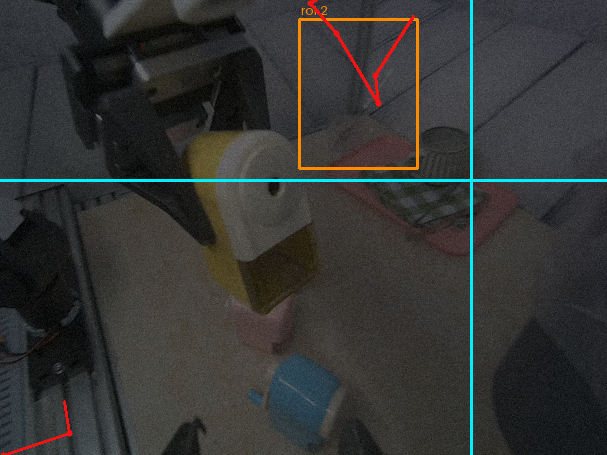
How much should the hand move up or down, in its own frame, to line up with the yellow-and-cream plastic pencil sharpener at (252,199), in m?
Roughly 0.031 meters up.
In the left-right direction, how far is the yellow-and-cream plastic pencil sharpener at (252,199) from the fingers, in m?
Close to 0.011 meters left.
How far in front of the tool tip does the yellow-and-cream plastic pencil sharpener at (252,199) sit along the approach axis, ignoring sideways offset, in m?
Around 0.078 meters forward.
